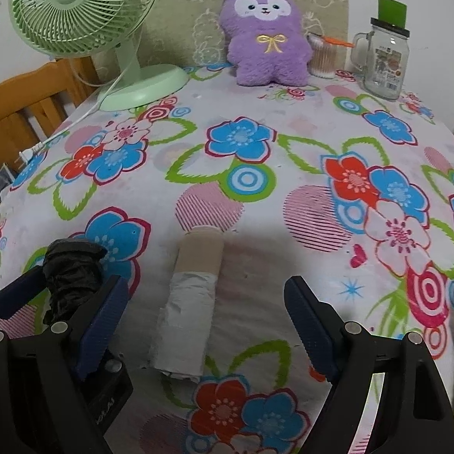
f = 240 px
**Question:** How much jaw opening does the slim grey-white bag roll require? Roughly is fine. Spell it out.
**Answer:** One inch.

**Question:** closer to camera: the purple plush toy or the slim grey-white bag roll?
**Answer:** The slim grey-white bag roll.

